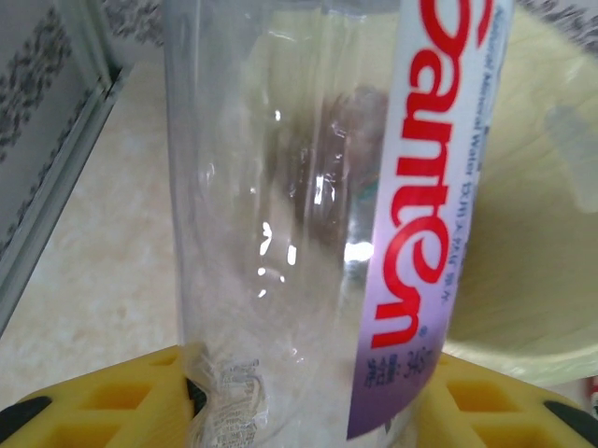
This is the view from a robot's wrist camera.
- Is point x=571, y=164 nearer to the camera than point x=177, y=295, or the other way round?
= point x=571, y=164
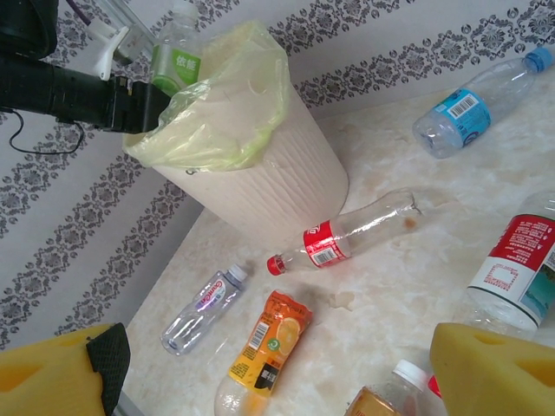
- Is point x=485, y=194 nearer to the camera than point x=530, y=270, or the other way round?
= point x=530, y=270
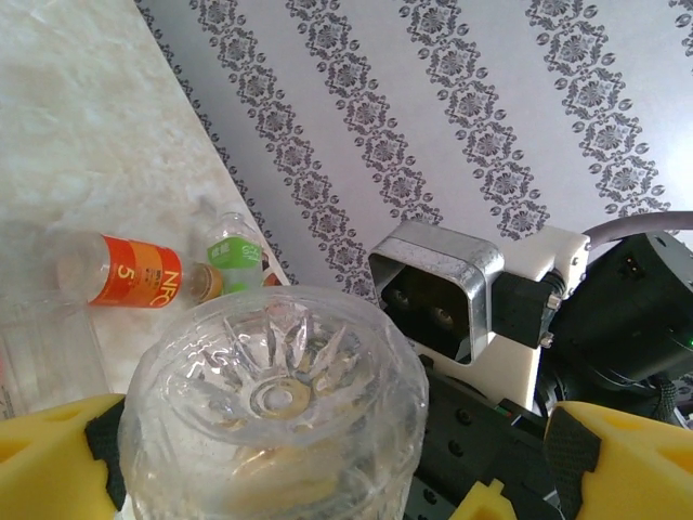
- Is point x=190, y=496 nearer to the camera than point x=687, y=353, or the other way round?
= point x=190, y=496
